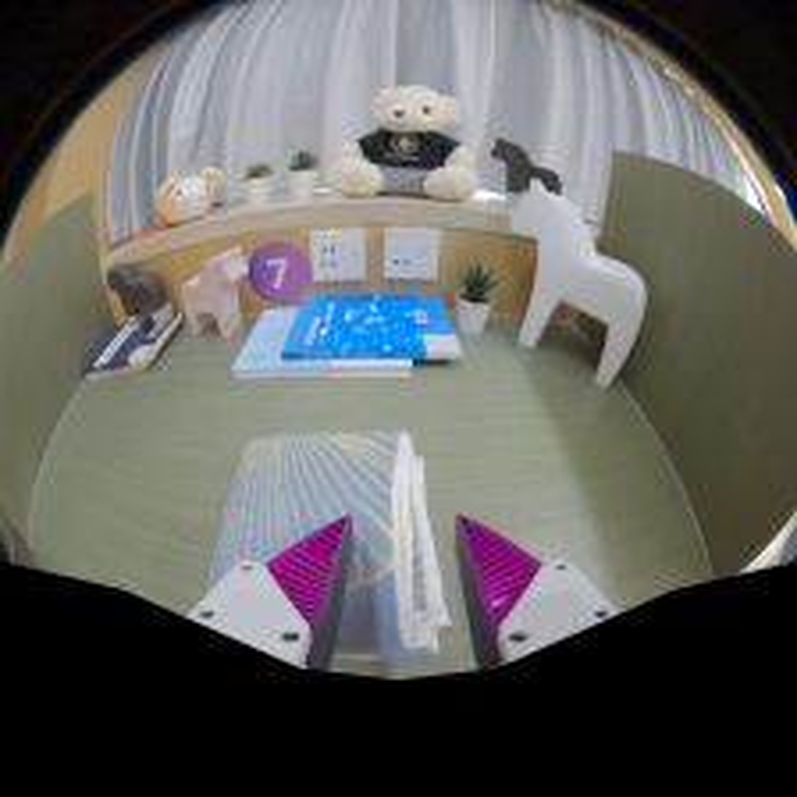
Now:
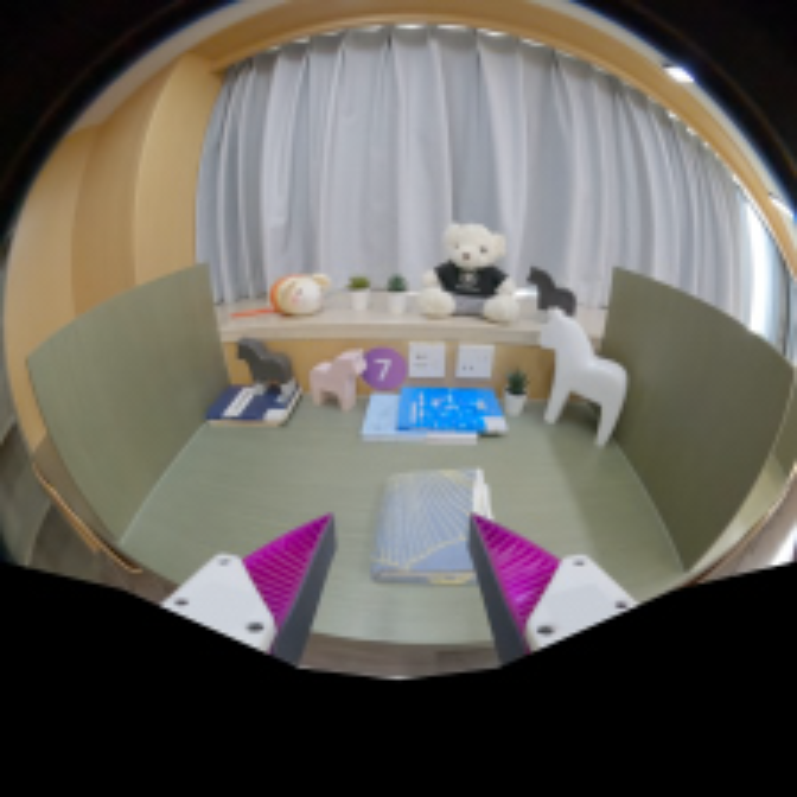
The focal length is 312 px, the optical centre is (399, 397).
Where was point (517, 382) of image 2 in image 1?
[477, 284]
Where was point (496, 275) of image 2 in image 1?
[445, 144]
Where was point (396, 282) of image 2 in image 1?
[302, 158]
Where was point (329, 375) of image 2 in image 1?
[201, 289]
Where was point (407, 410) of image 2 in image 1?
[304, 329]
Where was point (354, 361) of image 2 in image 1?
[224, 263]
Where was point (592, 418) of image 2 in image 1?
[588, 346]
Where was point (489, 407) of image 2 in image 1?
[433, 320]
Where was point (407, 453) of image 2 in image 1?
[295, 396]
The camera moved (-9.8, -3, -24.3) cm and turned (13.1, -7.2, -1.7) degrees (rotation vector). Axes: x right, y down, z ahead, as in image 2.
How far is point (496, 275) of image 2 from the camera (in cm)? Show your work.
Same point in image 1: (445, 144)
Lens distortion: too large to triangulate
Depth: about 71.5 cm
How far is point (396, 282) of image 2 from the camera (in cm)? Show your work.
Same point in image 1: (302, 158)
Lens distortion: too large to triangulate
Depth: about 76.4 cm
